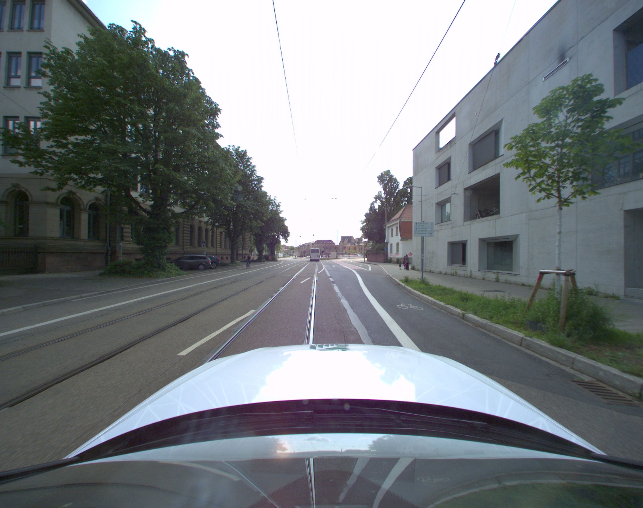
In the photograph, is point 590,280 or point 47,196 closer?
point 590,280

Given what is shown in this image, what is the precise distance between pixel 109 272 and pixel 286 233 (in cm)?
4513

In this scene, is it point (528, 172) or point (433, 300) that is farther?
point (433, 300)

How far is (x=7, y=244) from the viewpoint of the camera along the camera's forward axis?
51.6 ft

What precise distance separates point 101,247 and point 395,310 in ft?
79.4

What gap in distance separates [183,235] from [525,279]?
33723mm

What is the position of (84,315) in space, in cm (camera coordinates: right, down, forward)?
(-614, 158, 613)

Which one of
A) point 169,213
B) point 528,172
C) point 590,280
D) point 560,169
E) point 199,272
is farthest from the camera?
point 199,272

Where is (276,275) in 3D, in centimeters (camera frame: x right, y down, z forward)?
(-353, 163, 1721)

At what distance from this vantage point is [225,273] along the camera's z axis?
19329 mm

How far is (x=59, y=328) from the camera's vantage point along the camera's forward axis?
511cm

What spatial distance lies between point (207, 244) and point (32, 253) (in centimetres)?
2208

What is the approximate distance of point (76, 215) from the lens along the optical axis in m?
18.0

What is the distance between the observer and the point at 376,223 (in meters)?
60.7

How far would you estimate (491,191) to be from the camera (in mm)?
17871

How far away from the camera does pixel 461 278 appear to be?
16.3 metres

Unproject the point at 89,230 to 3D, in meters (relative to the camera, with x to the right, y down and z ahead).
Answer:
(-18.94, -1.72, 19.31)

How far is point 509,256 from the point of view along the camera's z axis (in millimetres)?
14024

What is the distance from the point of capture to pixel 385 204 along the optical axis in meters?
65.0

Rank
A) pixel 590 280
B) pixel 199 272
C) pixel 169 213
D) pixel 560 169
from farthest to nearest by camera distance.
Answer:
pixel 199 272
pixel 169 213
pixel 590 280
pixel 560 169

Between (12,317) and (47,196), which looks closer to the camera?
(12,317)

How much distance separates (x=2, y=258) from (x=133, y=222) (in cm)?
935

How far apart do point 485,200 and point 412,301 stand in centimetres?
1404
